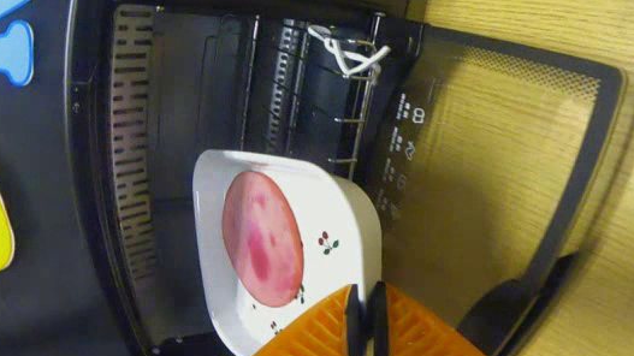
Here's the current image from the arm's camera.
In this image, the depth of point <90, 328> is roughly 24.7 inches.
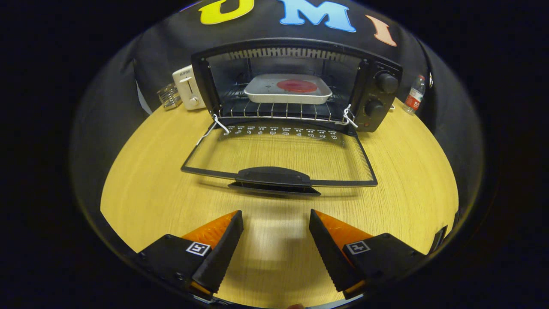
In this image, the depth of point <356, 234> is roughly 3.2 inches.
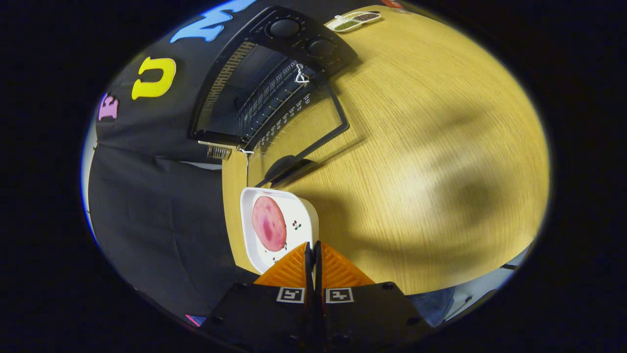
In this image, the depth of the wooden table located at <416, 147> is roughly 5.4 inches.
